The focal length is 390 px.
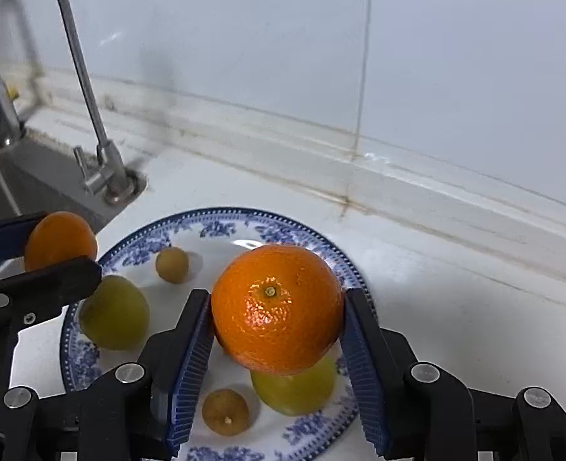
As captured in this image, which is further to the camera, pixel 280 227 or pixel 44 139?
pixel 44 139

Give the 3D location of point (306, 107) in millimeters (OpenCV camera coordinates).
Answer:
(20, -105, 323)

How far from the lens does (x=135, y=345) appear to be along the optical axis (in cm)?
24.5

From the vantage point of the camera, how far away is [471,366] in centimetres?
23.9

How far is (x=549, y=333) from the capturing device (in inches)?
9.77

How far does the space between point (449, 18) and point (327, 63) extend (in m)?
0.105

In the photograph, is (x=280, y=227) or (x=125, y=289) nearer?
(x=125, y=289)

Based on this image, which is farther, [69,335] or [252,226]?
[252,226]

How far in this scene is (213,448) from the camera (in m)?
0.201

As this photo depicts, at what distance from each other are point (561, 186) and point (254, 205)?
0.267m

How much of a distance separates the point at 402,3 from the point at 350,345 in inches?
8.92

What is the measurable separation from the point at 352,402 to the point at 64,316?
0.677 ft

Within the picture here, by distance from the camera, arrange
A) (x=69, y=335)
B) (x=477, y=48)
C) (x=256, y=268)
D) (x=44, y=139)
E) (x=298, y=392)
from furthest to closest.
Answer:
(x=44, y=139), (x=69, y=335), (x=477, y=48), (x=298, y=392), (x=256, y=268)

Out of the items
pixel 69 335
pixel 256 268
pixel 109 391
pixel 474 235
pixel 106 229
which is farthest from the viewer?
pixel 106 229

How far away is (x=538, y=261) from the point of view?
0.285m

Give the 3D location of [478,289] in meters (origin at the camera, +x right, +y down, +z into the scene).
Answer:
(0.156, 0.050, 0.283)

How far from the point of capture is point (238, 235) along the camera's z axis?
315 millimetres

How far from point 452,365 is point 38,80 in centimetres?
64.7

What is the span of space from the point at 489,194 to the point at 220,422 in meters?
0.258

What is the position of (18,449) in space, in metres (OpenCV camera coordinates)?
(-0.048, 0.042, 0.052)

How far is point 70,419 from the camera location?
0.223 feet

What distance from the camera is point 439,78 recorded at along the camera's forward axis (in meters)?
0.248

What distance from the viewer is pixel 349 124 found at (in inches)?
12.38
